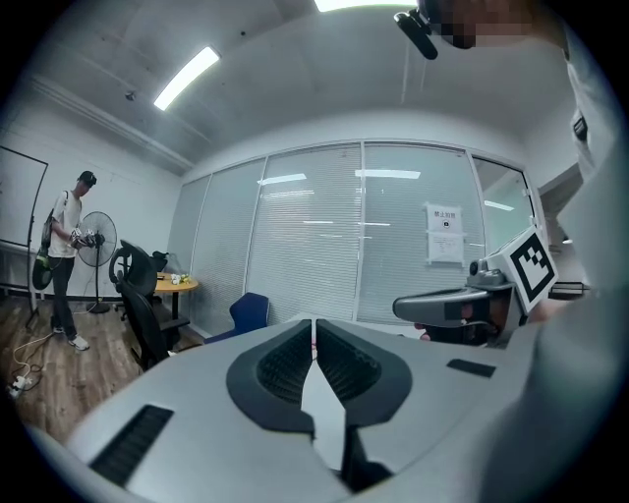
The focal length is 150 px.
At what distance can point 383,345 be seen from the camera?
0.062 meters

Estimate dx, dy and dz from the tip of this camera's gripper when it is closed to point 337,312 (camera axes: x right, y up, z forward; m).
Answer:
(0.186, -0.460, 1.009)

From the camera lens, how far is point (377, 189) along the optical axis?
116.7 centimetres

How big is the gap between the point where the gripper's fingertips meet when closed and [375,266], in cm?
109.1

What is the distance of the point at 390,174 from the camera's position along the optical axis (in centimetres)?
114.6

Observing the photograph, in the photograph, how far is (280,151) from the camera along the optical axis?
152.4cm

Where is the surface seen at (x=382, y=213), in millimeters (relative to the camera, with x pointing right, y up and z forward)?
(566, 286, 1128)

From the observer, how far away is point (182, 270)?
1863 mm

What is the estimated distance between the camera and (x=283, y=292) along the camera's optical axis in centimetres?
128.3

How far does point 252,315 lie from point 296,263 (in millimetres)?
621

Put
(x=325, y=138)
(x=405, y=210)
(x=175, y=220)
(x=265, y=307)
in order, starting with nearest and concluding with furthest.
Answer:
(x=405, y=210), (x=265, y=307), (x=325, y=138), (x=175, y=220)

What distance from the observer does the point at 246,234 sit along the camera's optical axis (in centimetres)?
150.7

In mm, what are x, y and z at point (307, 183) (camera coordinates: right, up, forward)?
(-59, 639, 1376)

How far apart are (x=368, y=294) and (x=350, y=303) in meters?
0.153

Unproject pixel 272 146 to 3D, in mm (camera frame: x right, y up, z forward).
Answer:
(-501, 1265, 1598)

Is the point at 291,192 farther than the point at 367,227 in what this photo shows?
Yes

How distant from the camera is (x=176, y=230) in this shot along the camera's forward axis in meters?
2.066

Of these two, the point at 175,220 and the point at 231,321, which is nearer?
the point at 231,321

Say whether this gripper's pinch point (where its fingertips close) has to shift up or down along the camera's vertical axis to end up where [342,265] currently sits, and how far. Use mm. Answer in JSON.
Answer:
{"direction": "down", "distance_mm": 83}

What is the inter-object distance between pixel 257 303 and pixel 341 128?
2012 mm

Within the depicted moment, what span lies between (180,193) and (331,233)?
309.1 centimetres

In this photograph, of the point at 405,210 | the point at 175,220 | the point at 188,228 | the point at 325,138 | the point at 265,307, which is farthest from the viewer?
the point at 175,220

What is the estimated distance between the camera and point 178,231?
2036 mm

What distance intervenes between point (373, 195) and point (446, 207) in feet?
2.070

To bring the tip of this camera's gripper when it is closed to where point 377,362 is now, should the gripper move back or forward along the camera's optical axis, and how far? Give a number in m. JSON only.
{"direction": "back", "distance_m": 0.057}

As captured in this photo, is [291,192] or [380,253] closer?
[380,253]

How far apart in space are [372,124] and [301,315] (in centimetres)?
201.7
